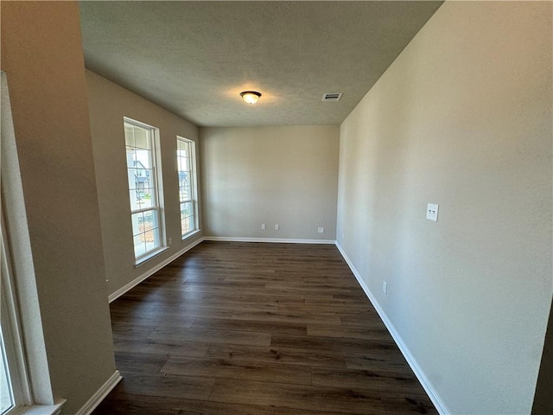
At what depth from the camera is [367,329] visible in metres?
2.07

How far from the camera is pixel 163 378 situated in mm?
1562

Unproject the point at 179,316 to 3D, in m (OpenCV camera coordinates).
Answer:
(-1.02, 1.14, 2.27)

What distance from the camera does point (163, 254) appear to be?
3615mm

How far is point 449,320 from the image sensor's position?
1271 millimetres

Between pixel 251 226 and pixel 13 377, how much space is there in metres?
4.08

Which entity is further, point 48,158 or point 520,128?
point 48,158

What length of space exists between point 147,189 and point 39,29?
2.56 metres

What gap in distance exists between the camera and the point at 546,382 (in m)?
0.81

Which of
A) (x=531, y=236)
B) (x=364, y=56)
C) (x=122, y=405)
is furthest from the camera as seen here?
(x=364, y=56)

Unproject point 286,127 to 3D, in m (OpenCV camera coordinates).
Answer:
(0.22, -1.74, 4.68)

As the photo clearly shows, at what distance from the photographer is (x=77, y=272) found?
48.3 inches

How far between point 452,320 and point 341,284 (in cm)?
180

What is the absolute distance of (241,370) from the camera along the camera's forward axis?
1616 millimetres

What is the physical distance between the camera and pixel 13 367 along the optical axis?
1046mm

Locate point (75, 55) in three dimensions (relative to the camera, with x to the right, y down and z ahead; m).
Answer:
(-1.10, -0.83, 1.18)

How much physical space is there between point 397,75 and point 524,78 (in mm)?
1321

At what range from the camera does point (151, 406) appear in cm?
137

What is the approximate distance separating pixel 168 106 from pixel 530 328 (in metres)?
4.27

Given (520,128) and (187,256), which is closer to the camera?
(520,128)

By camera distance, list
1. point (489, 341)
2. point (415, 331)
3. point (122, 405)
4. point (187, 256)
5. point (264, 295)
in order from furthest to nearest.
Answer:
1. point (187, 256)
2. point (264, 295)
3. point (415, 331)
4. point (122, 405)
5. point (489, 341)

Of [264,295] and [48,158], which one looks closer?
[48,158]

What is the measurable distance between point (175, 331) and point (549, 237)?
8.34 feet
